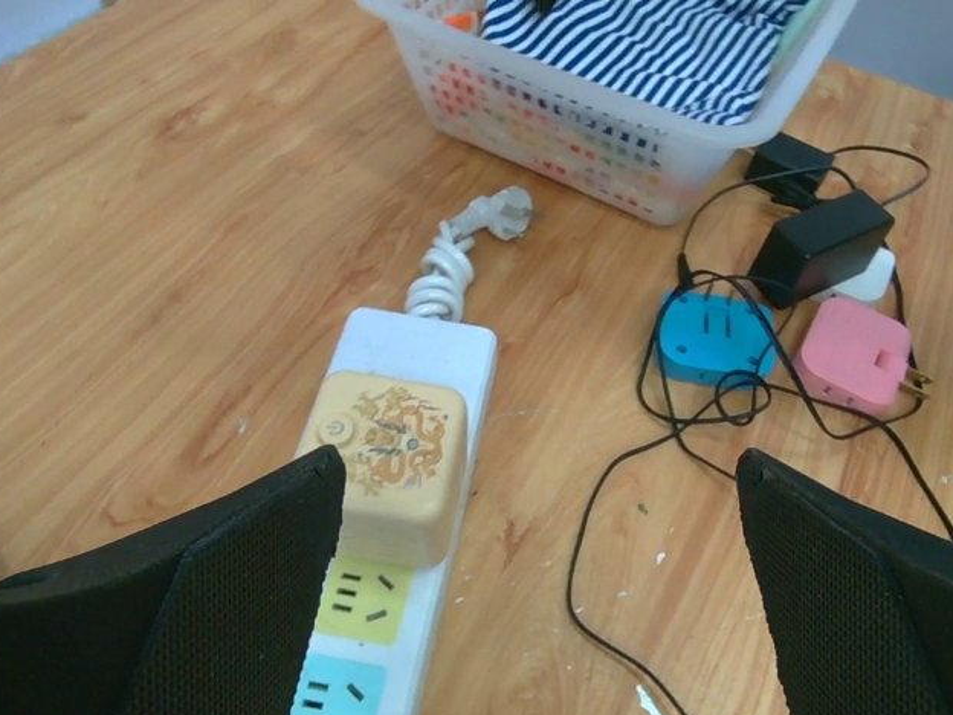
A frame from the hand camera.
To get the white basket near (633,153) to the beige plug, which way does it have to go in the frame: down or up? down
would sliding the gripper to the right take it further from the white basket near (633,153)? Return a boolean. False
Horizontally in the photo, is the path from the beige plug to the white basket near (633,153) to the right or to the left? right
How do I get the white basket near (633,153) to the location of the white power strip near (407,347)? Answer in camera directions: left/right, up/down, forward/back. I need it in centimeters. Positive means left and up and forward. (12.0, -11.3, -4.5)
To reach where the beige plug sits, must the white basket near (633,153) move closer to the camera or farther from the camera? closer
